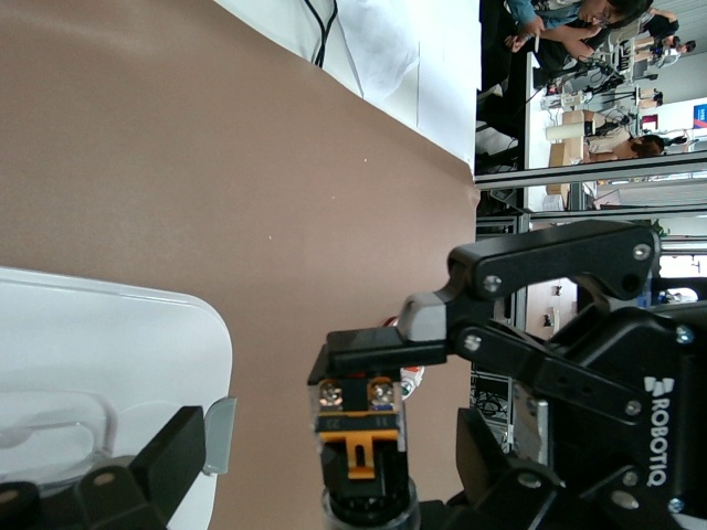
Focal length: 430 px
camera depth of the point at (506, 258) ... 14.3 centimeters
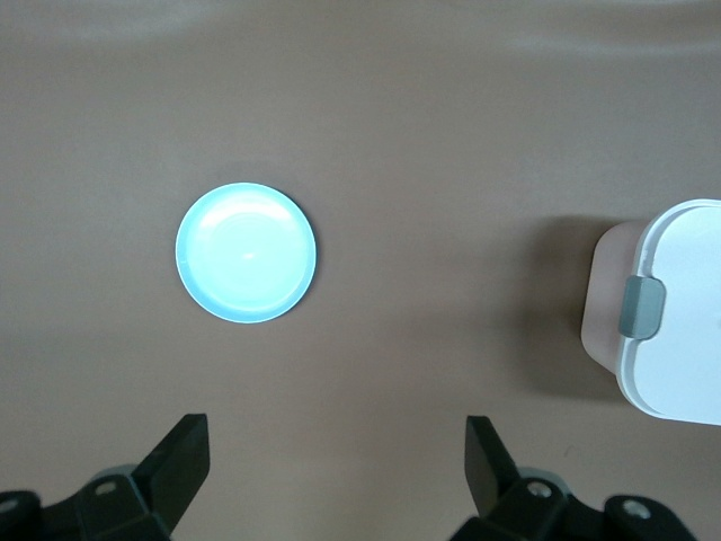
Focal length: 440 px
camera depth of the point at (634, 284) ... 44.9 centimeters
